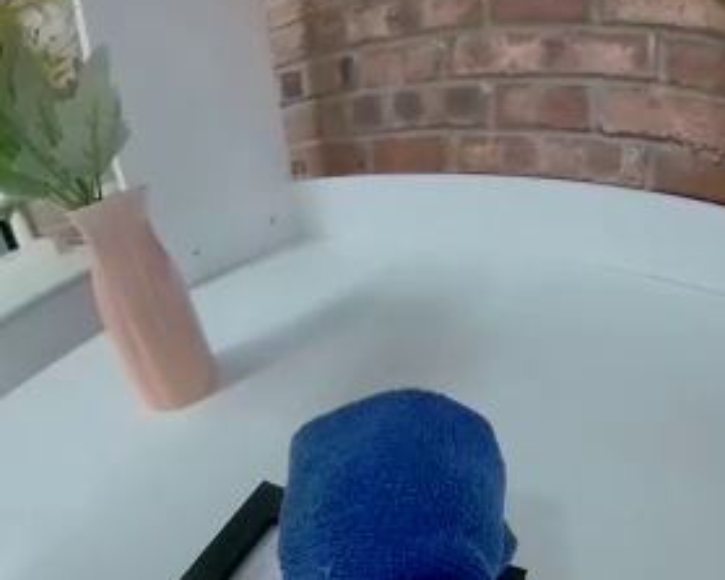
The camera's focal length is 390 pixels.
Prompt: Locate the blue cloth with one point.
Response: (388, 524)

Prompt: farther from camera: point (40, 355) or point (346, 469)?
Response: point (40, 355)

Prompt: From the camera, how far is point (458, 435), in centimetres?
Response: 9.8 centimeters

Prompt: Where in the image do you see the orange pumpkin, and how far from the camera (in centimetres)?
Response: not found

